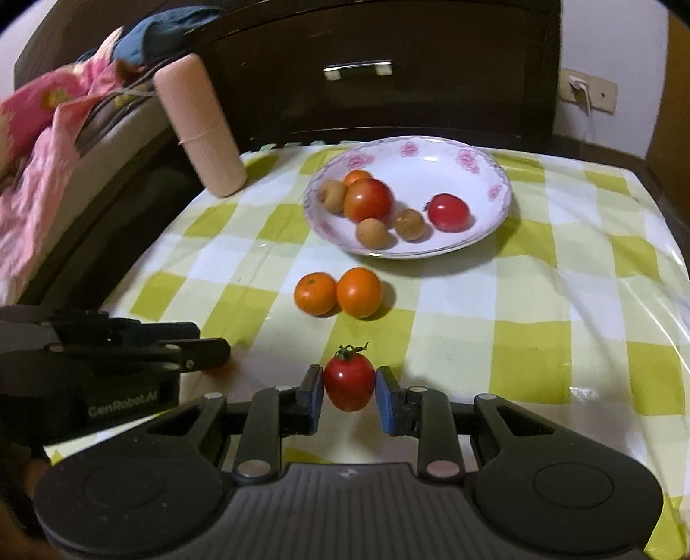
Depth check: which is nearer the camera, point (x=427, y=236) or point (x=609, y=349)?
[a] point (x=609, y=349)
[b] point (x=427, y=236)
a
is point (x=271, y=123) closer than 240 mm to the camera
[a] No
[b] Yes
a
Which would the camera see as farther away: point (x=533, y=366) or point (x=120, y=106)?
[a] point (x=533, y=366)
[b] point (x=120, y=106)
b
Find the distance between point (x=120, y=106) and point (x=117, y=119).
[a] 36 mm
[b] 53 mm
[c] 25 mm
c
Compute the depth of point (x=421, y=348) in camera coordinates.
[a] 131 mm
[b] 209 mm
b
